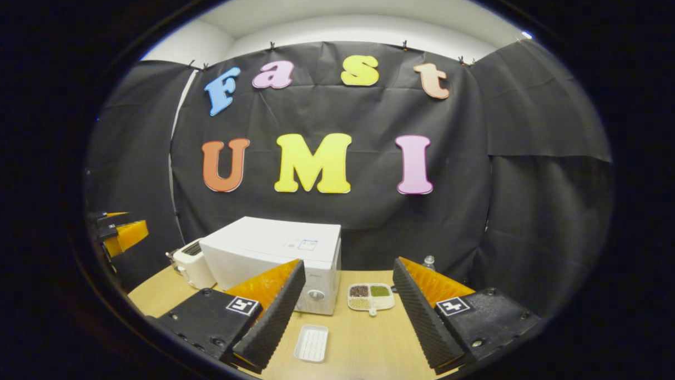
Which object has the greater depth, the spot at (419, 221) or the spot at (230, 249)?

spot at (419, 221)

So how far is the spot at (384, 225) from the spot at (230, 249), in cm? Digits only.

63.1

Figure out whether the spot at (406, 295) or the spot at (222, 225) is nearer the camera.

spot at (406, 295)

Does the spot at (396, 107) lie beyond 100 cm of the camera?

no

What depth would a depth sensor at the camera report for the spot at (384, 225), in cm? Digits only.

77.4

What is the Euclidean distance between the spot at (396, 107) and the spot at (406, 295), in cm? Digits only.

84.0

